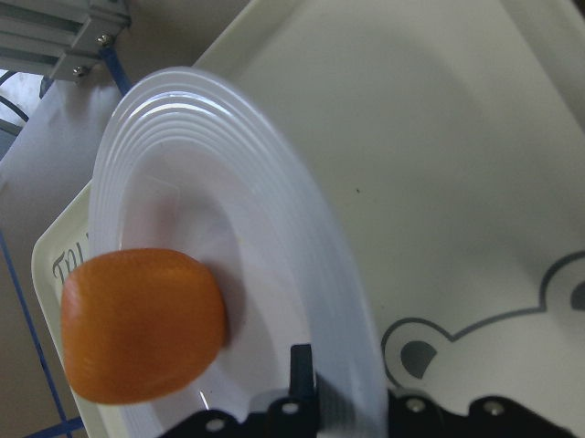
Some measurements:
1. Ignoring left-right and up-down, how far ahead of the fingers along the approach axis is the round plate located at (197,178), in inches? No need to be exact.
2 in
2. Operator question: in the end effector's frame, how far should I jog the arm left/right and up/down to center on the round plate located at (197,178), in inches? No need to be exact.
left: 2 in, up: 3 in
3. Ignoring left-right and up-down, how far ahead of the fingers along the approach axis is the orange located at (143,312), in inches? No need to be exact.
1 in
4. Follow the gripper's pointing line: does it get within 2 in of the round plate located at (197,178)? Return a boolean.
false
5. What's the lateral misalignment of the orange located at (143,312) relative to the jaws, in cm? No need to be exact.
left: 8 cm
